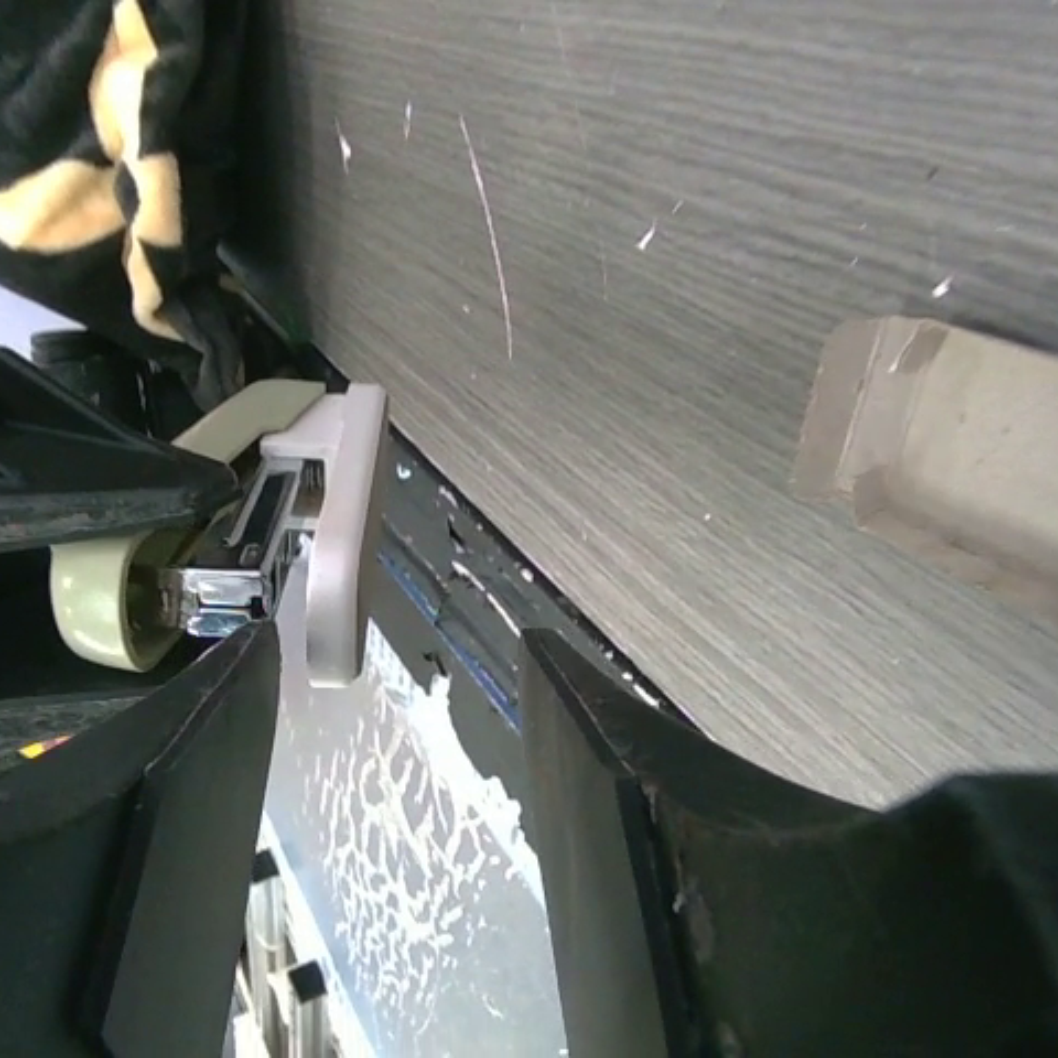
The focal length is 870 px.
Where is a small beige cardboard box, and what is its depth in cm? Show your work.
Pixel: (962, 452)
Endpoints: (927, 561), (991, 338)
Size in the image = sqrt((991 - 927)^2 + (561 - 338)^2) = 232 px
Real size ≈ 4.2 cm
Depth = focal length * real size / size in the image = 870 * 4.2 / 232 = 15.8 cm
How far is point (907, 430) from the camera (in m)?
0.162
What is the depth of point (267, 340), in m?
0.470
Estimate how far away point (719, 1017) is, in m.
0.062
